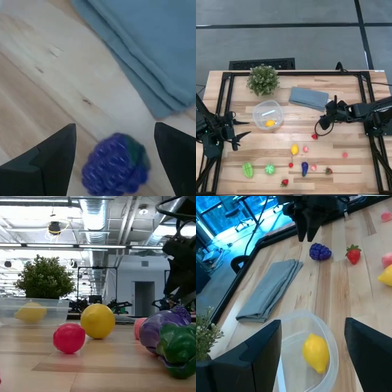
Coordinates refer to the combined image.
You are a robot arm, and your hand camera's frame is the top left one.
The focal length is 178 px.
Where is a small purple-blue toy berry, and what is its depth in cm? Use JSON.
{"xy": [116, 165], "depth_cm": 13.1}
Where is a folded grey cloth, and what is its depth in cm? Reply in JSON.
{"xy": [180, 49], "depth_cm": 18.2}
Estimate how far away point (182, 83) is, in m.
0.17
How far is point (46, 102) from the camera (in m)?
0.20
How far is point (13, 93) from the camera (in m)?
0.22
